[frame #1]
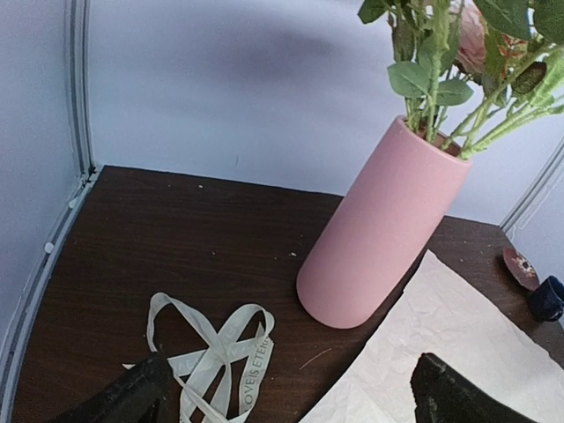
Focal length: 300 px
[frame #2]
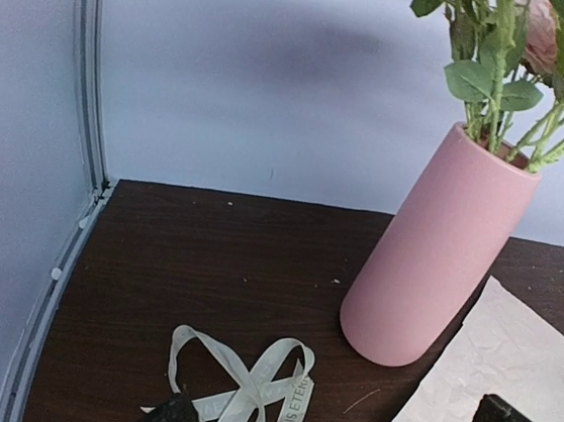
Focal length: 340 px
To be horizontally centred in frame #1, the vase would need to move left.
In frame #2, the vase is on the right.
